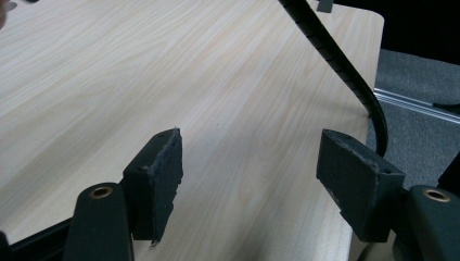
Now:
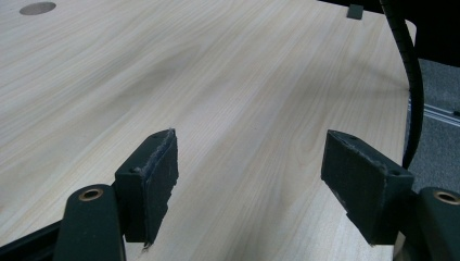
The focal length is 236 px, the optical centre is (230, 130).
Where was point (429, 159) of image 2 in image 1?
[411, 150]
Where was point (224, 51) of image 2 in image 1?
[190, 48]
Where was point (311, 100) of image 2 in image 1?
[276, 94]
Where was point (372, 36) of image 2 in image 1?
[341, 29]
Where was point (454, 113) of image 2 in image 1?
[433, 105]
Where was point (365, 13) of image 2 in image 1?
[334, 6]
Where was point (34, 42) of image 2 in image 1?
out of view
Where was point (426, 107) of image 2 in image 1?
[407, 99]
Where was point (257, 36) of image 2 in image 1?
[226, 31]
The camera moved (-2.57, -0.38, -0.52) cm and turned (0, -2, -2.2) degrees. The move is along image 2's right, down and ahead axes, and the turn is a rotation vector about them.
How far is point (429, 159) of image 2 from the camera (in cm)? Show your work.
In image 1: (411, 150)
Lens distortion: small
Corrected for the turn = (411, 150) rotated by (0, 2, 2.2) degrees = (424, 158)
Parallax in x = 424 - 429 = -5 px, too small to triangulate
Depth ~ 94.5 cm
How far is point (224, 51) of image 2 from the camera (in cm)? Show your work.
In image 1: (190, 48)
Lens distortion: small
Corrected for the turn = (190, 48) rotated by (0, 2, 2.2) degrees = (202, 47)
Parallax in x = 202 - 224 = -22 px
Pixels from centre = 202 - 230 = -28 px
Depth = (focal length * move right - pixels from centre * move ahead) / parallax = (236 * (-2.57) - (-28) * (-0.52)) / (-22) = (-606.52 - 14.56) / (-22) = -621.08 / (-22) = 28.2 cm
